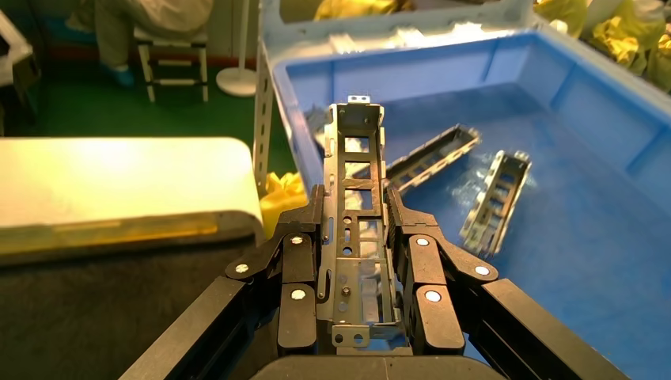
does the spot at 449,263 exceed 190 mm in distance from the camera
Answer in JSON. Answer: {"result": false}
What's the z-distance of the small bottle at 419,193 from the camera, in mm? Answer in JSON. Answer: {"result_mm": null}
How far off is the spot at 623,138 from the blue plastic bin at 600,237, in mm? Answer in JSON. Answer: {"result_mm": 120}
